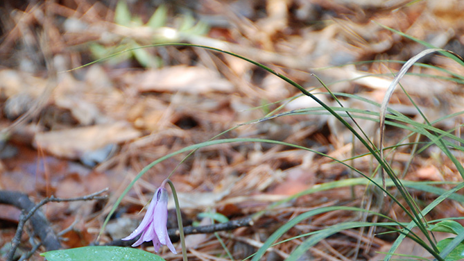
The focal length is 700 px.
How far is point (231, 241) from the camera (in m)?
0.56
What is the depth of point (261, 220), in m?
0.57
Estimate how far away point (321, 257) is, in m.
0.53
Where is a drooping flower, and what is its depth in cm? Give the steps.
Pixel: (155, 223)
Edge pixels: (155, 250), (163, 183)
Size in pixels = √((163 - 155)² + (250 - 183)²) = 67 px
Real size ≈ 3.8 cm
Distance = focal length · real size / size in pixels = 700 · 3.8 / 67 = 39.7 cm
